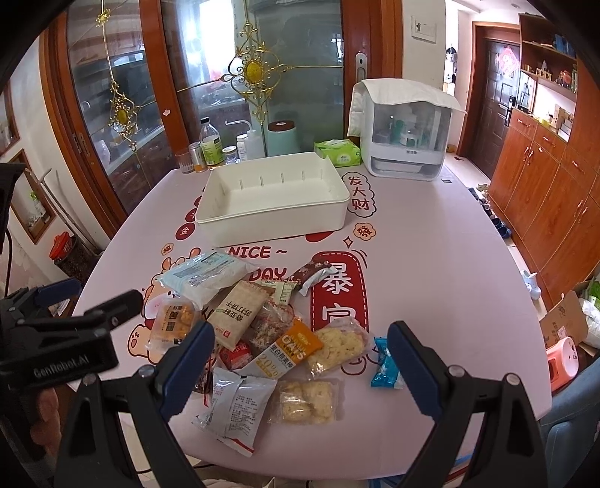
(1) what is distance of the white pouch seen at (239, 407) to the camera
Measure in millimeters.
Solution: Approx. 229 mm.
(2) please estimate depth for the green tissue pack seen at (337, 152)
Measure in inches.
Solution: Approx. 25.2 in.
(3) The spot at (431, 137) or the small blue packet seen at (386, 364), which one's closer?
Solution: The small blue packet seen at (386, 364).
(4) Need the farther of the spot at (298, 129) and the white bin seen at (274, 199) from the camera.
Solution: The spot at (298, 129).
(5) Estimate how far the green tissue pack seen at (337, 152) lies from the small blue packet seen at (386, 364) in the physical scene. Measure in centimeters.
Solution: Approx. 59.3 cm.
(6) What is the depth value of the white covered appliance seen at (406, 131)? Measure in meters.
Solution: Approx. 0.515 m.
